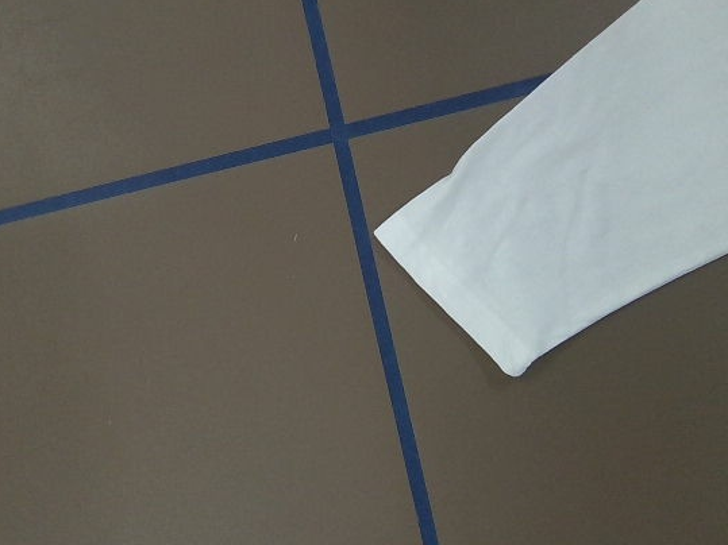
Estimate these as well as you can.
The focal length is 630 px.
So how far away from us is the spot at pixel x=489, y=499 in this picture? [cm] A rough figure will do. Format: JSON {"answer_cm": 40}
distance camera the spot at pixel x=266, y=417
[cm] A rough figure will do. Format: JSON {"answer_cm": 41}
How far is the spot at pixel x=110, y=501 from where the picture was taken? [cm] A rough figure will do. Format: JSON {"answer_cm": 41}
